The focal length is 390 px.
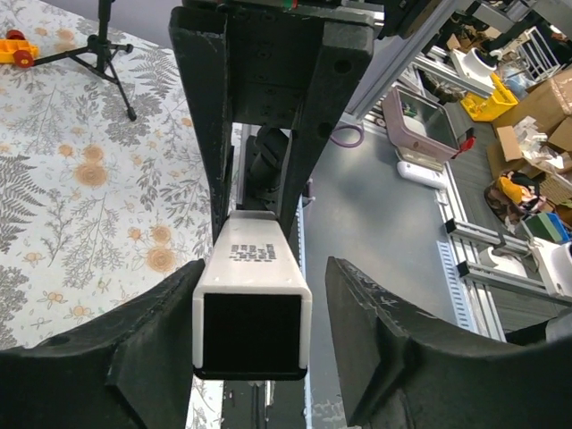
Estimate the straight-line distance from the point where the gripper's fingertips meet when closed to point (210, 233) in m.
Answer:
0.481

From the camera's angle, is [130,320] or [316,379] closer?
[130,320]

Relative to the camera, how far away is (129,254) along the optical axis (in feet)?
1.760

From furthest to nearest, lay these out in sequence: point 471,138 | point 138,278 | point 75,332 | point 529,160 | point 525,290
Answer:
point 529,160, point 471,138, point 525,290, point 138,278, point 75,332

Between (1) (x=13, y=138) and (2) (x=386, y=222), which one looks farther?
(2) (x=386, y=222)

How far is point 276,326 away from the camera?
95 mm

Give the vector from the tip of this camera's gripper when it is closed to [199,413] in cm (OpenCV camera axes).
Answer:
(-10.0, 22.8, 32.2)

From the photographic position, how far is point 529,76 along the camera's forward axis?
3894 mm

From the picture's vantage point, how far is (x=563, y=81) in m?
3.277

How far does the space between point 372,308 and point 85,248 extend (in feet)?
1.690

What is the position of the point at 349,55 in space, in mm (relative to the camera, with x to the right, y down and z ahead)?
(24, -60, 147)

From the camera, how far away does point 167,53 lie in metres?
0.799

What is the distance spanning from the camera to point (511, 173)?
2.894 m

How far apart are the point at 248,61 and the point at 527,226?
3147 millimetres

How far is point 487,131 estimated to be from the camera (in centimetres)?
346.6

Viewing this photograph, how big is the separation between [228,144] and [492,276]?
0.838 m

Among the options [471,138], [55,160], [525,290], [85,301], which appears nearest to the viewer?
[85,301]

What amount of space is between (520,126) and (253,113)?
3.417 m

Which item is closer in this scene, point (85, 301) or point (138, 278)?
point (85, 301)

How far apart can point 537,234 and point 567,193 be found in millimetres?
647

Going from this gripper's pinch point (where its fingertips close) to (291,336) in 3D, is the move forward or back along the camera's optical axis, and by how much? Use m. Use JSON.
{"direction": "back", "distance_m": 0.054}

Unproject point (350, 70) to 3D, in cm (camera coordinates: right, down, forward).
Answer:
(2.5, -5.7, 15.2)

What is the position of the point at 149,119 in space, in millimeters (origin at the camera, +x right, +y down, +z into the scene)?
(-246, -171, 683)

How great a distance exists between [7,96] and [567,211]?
3779mm

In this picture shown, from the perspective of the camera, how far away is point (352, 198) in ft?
2.678

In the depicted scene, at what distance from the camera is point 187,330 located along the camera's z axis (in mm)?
105

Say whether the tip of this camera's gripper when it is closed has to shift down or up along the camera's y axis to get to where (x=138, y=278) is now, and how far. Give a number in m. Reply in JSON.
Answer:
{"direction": "down", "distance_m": 0.069}
